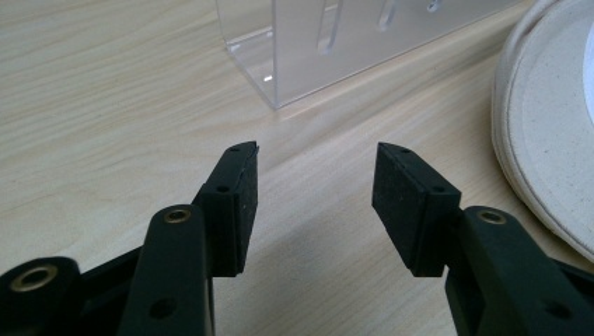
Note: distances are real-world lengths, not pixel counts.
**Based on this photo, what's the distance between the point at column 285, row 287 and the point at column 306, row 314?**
1.3 cm

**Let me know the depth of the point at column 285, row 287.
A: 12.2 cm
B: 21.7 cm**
A

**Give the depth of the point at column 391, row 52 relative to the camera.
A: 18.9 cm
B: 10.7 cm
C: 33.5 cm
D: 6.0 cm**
A

